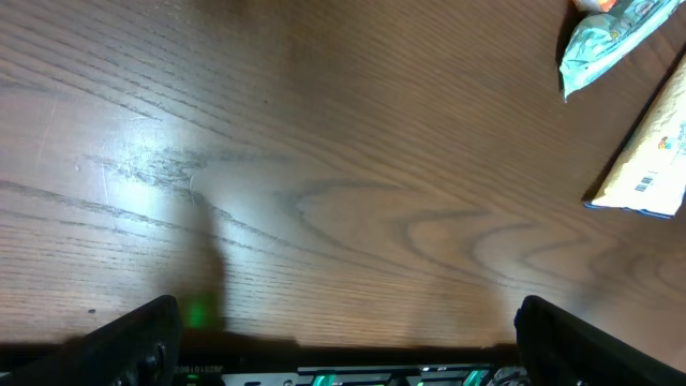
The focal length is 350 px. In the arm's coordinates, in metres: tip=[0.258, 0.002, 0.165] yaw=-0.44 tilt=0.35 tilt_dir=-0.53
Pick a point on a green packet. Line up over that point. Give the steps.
Green packet: at (611, 32)
Where the gripper would land: (256, 128)
Gap right in the picture ≈ 0.276 m
Gap up in the picture ≈ 0.061 m
Picture right, in the arm's axes = (cos(yaw), sin(yaw)) = (cos(-0.44), sin(-0.44)) = (0.905, -0.426)
Picture up, in the arm's axes = (-sin(yaw), cos(yaw)) = (0.426, 0.905)
Move = gap right × picture right + gap up × picture up = 0.276 × (0.905, -0.426) + 0.061 × (0.426, 0.905) = (0.276, -0.062) m
Target = tip + move = (0.258, 0.002) + (0.276, -0.062) = (0.534, -0.060) m
Length of the move = √(0.276² + (-0.062)²) = 0.283 m
Lined up already (within 0.02 m)? 0.283 ≥ 0.02, so no
